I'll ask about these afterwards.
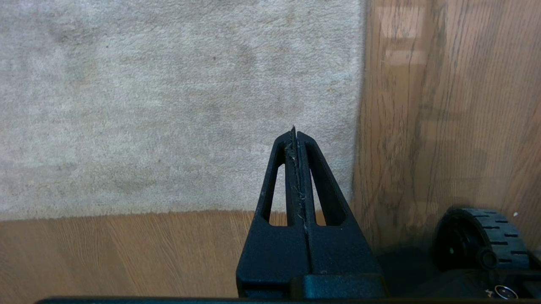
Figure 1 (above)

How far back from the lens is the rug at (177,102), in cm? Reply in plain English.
The camera depth at the rug at (177,102) is 43.5 cm.

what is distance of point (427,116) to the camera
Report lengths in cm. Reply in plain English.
In this image, the depth of point (427,116) is roughly 44.1 cm.

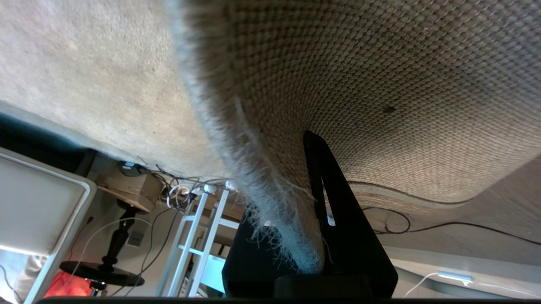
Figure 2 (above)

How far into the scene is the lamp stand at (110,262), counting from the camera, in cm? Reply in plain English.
From where the picture was taken, the lamp stand at (110,262) is about 141.6 cm away.

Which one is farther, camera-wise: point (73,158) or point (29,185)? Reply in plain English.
Between point (73,158) and point (29,185), the more distant from the lens is point (73,158).

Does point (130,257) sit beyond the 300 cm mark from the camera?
no

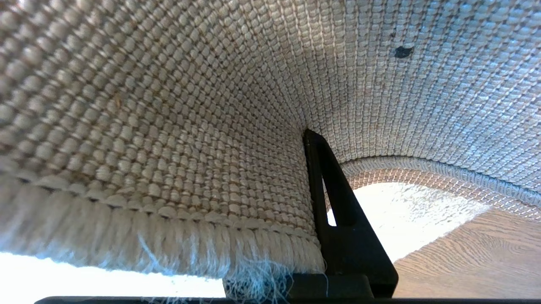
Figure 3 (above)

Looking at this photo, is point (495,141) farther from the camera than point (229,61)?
yes

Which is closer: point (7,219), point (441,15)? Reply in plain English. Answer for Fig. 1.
Depth-wise, of point (7,219) and point (441,15), the nearer is point (441,15).

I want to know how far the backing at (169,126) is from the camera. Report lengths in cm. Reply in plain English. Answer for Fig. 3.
The distance from the camera to the backing at (169,126) is 8.0 cm.

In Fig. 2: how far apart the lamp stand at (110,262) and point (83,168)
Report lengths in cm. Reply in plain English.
Point (83,168) lies at a distance from the lamp stand at (110,262) of about 62.6 cm.

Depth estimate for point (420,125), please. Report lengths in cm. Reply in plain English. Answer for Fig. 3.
The distance from the camera to point (420,125) is 14.0 cm.

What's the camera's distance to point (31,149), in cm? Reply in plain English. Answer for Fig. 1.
From the lens, point (31,149) is about 48.5 cm away.

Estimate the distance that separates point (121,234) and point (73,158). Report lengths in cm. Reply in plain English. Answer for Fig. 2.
Measured point to point, point (121,234) and point (73,158) are 53.7 cm apart.

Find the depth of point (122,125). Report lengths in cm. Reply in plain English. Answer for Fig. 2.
The depth of point (122,125) is 73.3 cm.

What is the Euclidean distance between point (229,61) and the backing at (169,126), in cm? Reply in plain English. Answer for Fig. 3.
Taking depth into account, point (229,61) and the backing at (169,126) are 3.0 cm apart.

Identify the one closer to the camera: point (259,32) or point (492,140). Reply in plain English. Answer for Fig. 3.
Of point (492,140) and point (259,32), the one nearer the lens is point (259,32).

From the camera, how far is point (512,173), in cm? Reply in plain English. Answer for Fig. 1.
From the lens, point (512,173) is about 47.8 cm away.

